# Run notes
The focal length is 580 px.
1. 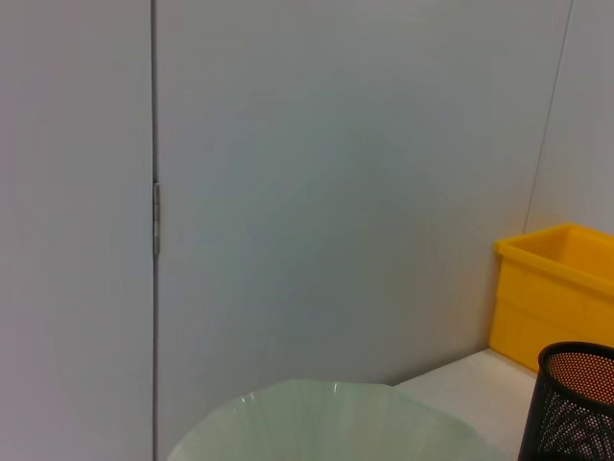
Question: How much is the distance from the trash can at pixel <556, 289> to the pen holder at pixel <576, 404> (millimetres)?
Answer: 186

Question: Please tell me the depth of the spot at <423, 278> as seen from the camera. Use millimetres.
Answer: 518

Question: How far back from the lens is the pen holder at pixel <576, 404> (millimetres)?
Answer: 360

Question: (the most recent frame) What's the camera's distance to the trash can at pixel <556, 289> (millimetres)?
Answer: 527

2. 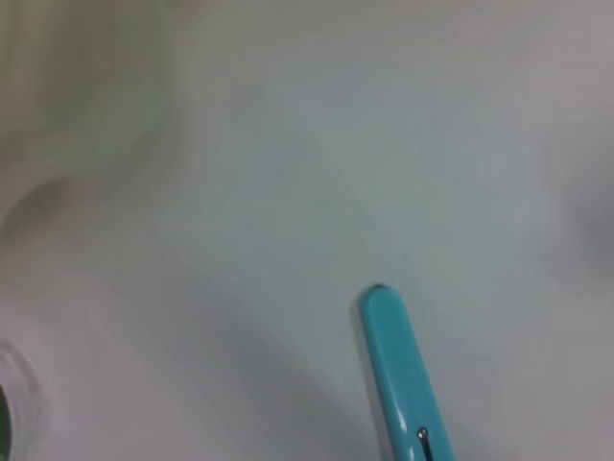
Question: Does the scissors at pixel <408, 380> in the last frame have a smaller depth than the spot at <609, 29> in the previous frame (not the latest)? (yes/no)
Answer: yes

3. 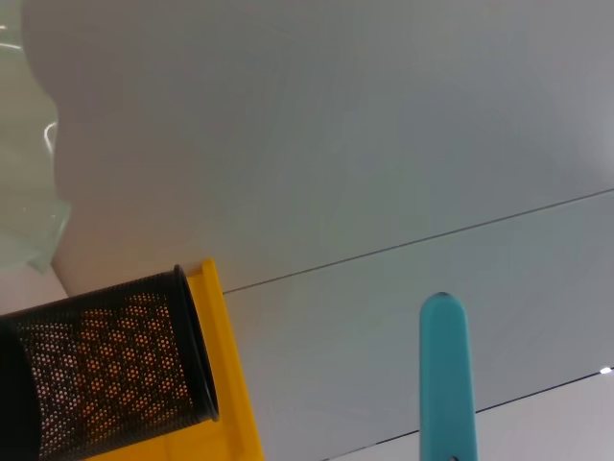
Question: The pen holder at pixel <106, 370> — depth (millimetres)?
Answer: 266

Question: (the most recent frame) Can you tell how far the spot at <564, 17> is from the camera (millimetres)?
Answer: 439

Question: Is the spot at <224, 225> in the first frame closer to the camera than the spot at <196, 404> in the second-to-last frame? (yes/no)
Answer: no

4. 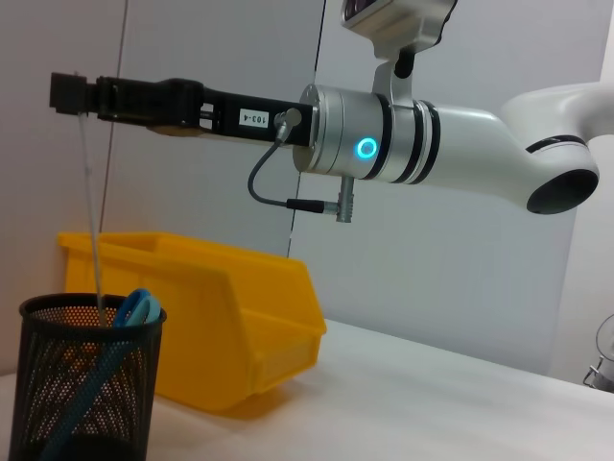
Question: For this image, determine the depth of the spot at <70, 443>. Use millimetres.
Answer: 320

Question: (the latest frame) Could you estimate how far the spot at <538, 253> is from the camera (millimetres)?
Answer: 765

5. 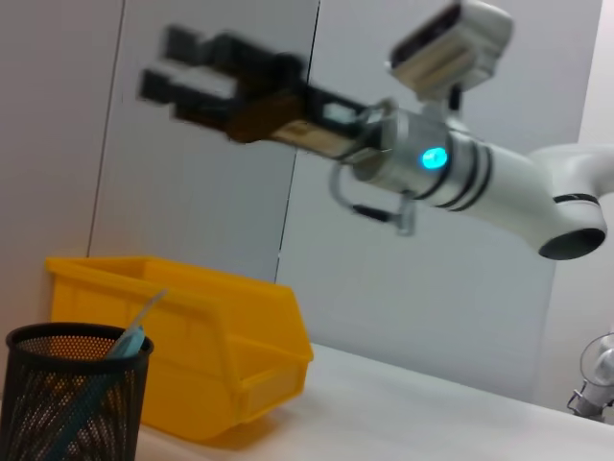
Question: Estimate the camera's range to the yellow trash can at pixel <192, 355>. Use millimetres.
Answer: 457

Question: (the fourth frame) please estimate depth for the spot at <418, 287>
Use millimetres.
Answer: 827

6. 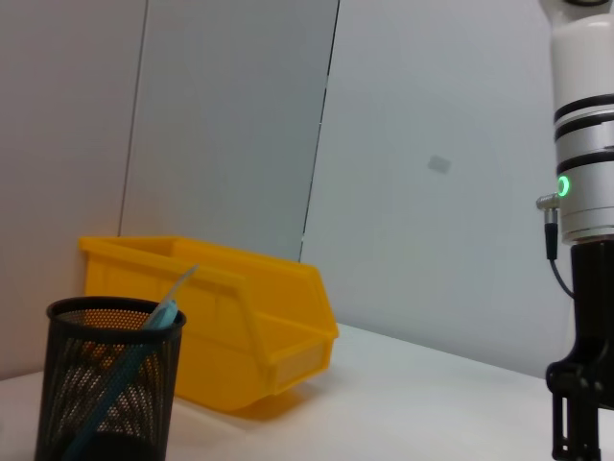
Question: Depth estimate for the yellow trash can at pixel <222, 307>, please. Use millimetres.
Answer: 468

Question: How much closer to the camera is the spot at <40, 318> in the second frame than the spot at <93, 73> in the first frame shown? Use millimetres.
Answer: 110

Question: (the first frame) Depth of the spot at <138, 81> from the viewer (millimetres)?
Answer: 318

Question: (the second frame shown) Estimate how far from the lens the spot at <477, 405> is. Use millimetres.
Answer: 206

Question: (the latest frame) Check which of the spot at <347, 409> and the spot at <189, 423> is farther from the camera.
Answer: spot at <347, 409>

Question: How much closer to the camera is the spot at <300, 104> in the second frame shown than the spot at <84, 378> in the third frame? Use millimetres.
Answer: 56

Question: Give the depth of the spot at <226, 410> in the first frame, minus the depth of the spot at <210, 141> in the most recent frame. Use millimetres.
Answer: -285

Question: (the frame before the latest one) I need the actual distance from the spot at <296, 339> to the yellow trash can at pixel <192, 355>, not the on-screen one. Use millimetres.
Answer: 127

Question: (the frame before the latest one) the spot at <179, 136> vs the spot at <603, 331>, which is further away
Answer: spot at <603, 331>

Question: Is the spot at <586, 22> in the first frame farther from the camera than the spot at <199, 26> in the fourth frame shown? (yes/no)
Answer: no

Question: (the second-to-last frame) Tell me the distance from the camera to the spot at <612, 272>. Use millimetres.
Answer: 2102

